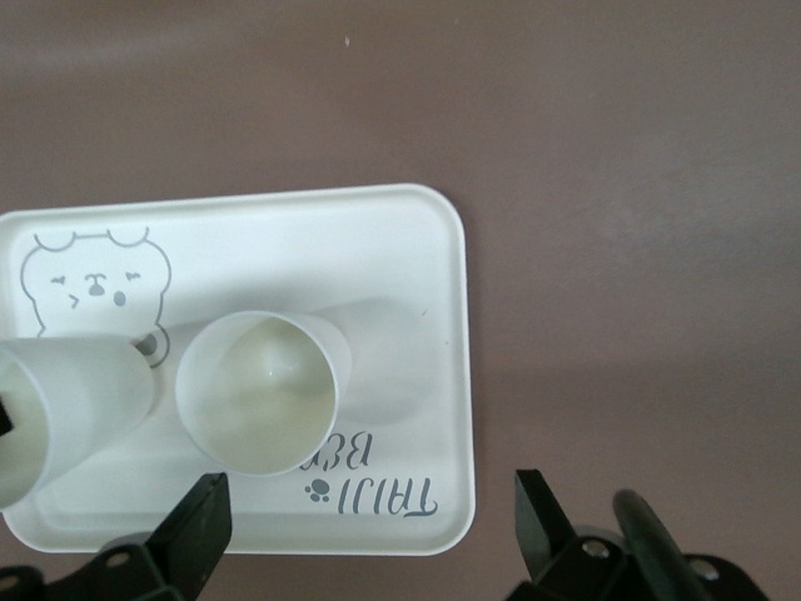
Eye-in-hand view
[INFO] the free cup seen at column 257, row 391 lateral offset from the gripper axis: left 7.5 centimeters
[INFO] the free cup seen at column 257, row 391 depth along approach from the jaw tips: 12.3 centimeters
